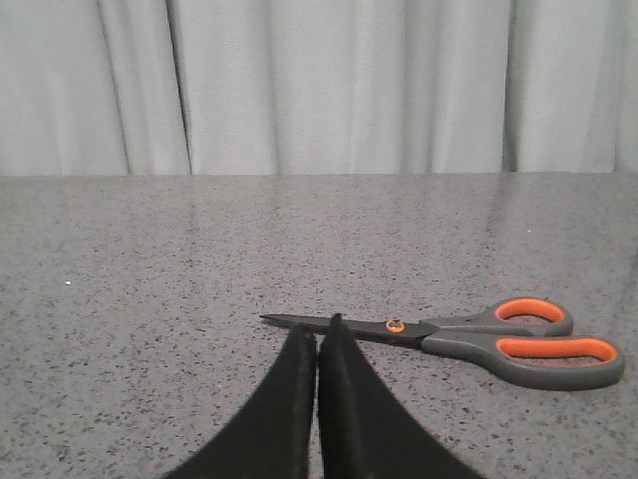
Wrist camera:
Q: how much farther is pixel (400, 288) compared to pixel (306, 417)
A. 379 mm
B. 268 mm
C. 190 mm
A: B
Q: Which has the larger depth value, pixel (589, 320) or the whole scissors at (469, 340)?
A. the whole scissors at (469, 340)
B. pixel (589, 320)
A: B
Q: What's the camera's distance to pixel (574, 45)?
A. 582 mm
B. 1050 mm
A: A
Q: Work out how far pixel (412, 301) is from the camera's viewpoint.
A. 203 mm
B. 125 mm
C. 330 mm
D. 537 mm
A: C
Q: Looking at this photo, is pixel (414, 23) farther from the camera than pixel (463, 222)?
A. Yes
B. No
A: A
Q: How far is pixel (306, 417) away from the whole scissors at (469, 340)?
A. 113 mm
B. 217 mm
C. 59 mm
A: B
